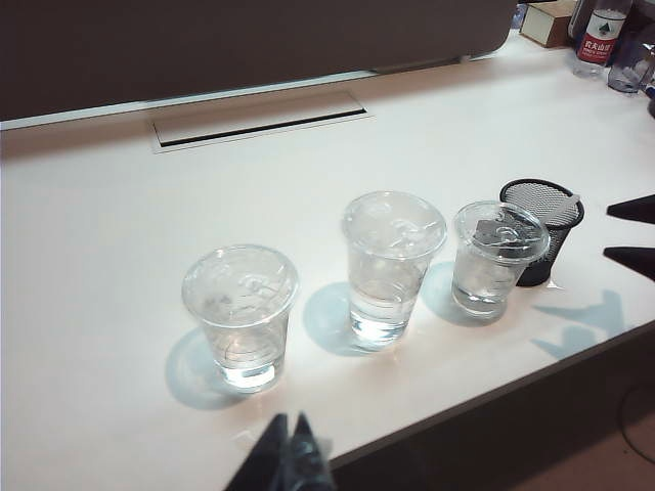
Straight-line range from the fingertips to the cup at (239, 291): 300 mm.
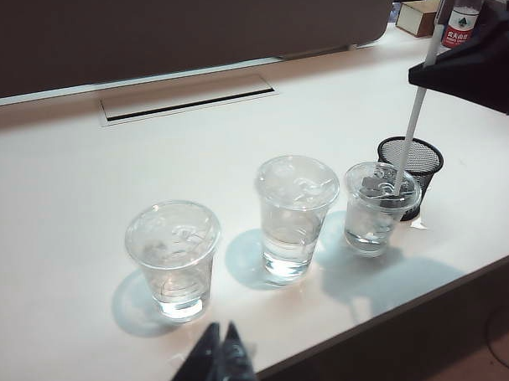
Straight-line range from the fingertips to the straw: 398 mm.
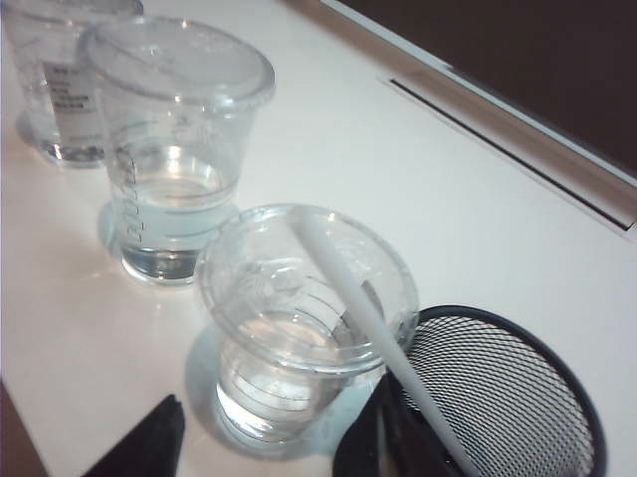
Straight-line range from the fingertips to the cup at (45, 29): 296 mm.
